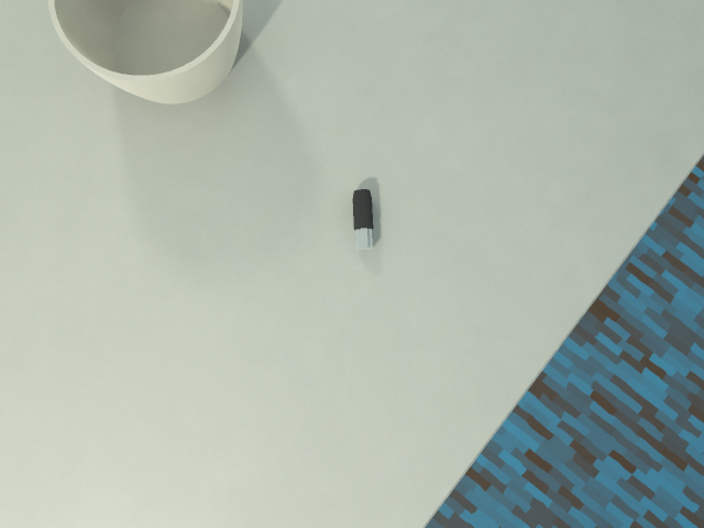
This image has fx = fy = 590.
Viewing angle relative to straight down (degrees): 8
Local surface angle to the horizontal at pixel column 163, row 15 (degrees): 0
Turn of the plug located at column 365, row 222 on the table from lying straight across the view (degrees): 88
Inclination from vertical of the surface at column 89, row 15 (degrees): 13
